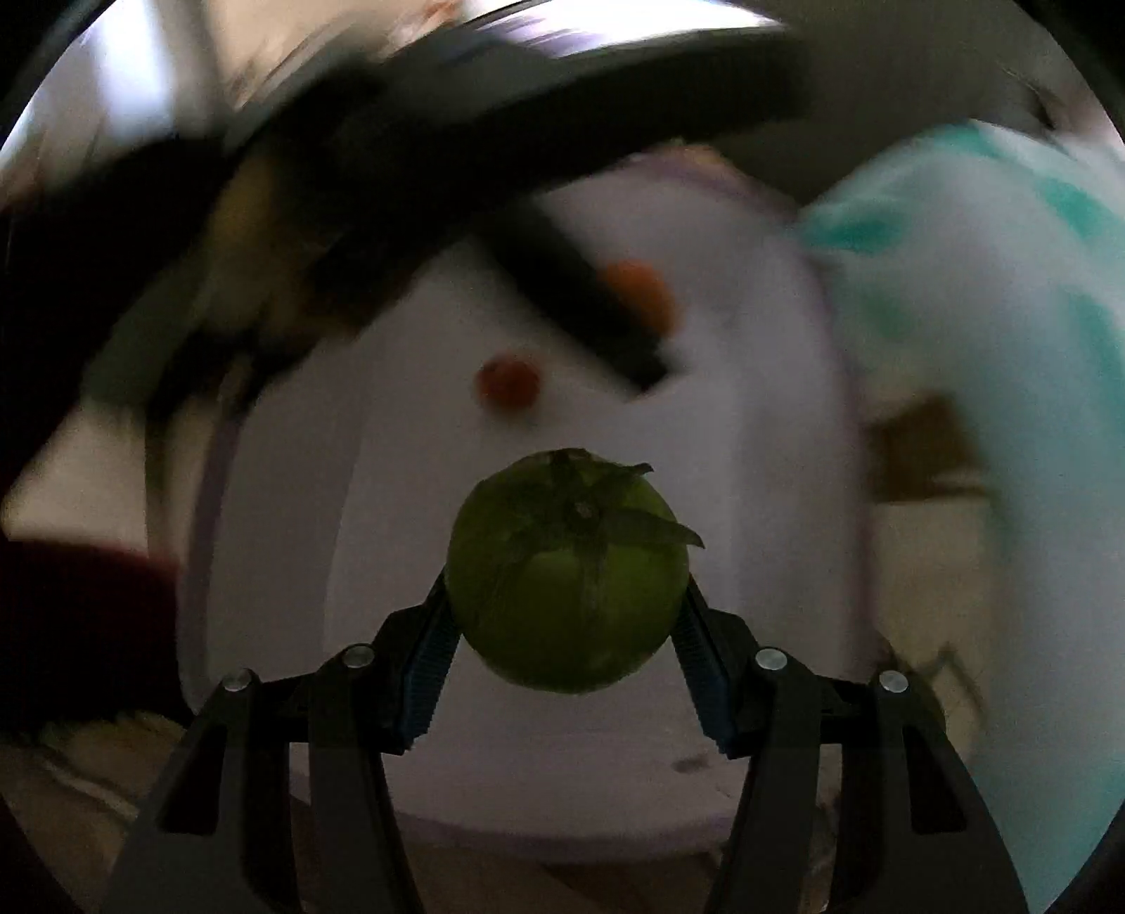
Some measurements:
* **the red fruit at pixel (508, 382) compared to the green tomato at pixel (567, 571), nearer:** The green tomato.
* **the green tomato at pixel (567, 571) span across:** 5.4 centimeters.
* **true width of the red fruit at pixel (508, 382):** 4.0 centimeters.
